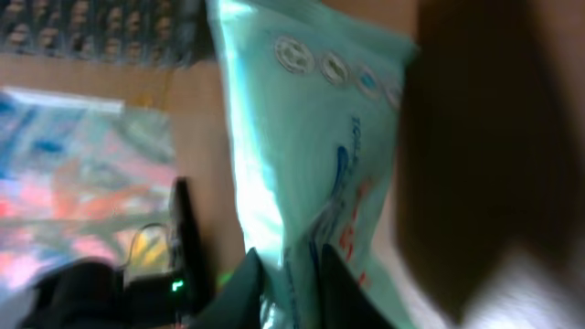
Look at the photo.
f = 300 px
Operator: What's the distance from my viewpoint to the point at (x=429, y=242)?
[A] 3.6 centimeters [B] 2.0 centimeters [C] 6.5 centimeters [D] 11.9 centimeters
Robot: [D]
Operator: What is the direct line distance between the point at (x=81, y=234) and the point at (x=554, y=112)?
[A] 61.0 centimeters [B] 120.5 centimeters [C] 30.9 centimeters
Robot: [B]
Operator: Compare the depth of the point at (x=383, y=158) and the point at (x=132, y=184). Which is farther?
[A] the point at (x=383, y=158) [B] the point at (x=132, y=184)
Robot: [B]
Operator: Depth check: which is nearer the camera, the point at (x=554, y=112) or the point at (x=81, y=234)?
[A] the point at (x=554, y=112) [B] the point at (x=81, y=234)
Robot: [A]
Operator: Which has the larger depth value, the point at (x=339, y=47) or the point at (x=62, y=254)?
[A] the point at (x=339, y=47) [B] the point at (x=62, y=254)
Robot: [B]
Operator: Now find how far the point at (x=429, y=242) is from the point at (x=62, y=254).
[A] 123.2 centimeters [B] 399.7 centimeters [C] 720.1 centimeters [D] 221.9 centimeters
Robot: [A]
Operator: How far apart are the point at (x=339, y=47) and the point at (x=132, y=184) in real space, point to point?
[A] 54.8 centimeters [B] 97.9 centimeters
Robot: [B]
